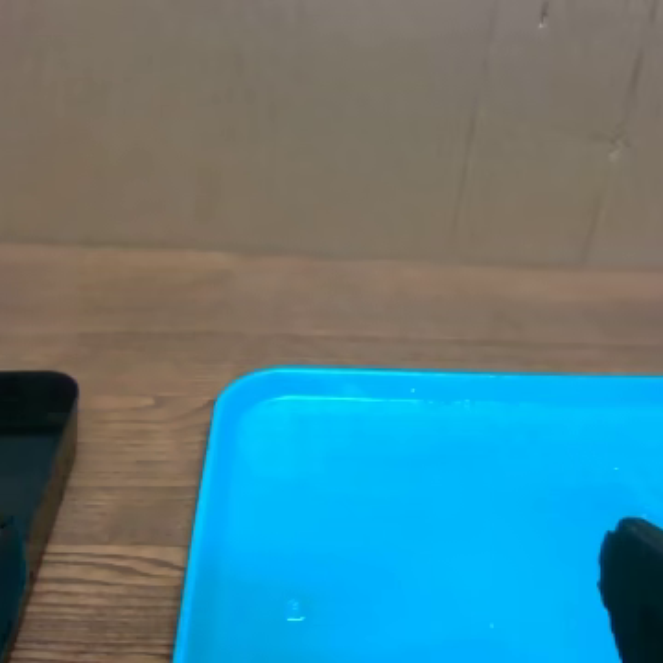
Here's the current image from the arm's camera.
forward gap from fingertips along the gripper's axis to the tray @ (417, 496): 18.7 centimeters.
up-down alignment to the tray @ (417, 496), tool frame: 15.5 centimeters down.
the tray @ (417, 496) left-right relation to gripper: Right.
